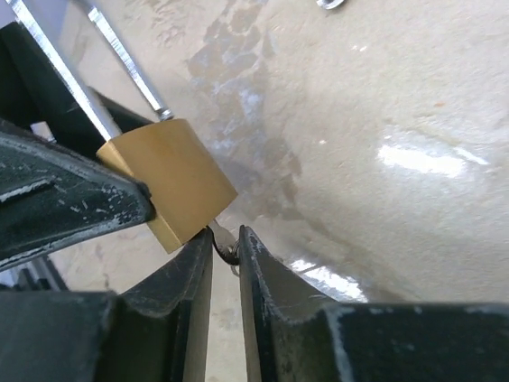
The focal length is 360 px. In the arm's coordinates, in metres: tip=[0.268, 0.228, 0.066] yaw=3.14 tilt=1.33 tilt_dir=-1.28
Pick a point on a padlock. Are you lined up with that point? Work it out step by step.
Padlock: pixel (162, 153)
Spot straight below the gripper: (224, 234)
Error right in the picture ≈ 0.006 m, after correcting for the viewing angle (in raw pixels, the point is left of the landing spot)
Error up in the picture ≈ 0.024 m
Picture right, in the arm's axes = (cos(yaw), sin(yaw)) = (cos(3.14), sin(3.14)) = (-1.000, 0.002)
Picture up, in the arm's axes = (-sin(yaw), cos(yaw)) = (-0.002, -1.000)
Move = error right × picture right + error up × picture up = 0.006 × (-1.000, 0.002) + 0.024 × (-0.002, -1.000) = (-0.006, -0.024) m
New position = tip + move = (0.268, 0.228) + (-0.006, -0.024) = (0.262, 0.204) m
Length of the move = √((-0.006)² + (-0.024)²) = 0.025 m
Lined up (within 0.02 m)? 0.025 ≥ 0.02, so no
